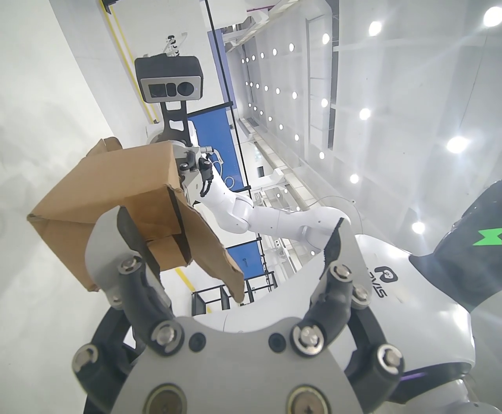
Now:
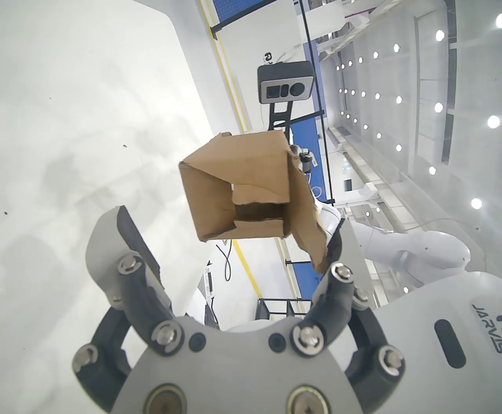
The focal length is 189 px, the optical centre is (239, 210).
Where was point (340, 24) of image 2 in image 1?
[242, 17]
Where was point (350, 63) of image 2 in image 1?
[253, 57]
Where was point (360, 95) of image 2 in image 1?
[263, 89]
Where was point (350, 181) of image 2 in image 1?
[262, 168]
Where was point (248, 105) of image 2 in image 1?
hidden
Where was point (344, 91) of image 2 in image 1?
[250, 84]
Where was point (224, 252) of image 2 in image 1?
hidden
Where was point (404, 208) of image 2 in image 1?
[304, 188]
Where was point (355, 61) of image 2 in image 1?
[257, 56]
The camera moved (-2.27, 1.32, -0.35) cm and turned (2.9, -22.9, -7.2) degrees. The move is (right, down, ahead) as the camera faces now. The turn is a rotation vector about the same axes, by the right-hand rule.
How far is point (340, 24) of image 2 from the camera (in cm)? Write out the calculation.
Same point in image 1: (242, 17)
Lens distortion: too large to triangulate
Depth ≈ 372.5 cm
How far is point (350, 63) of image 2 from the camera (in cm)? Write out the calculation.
Same point in image 1: (253, 57)
Lens distortion: too large to triangulate
Depth ≈ 554.9 cm
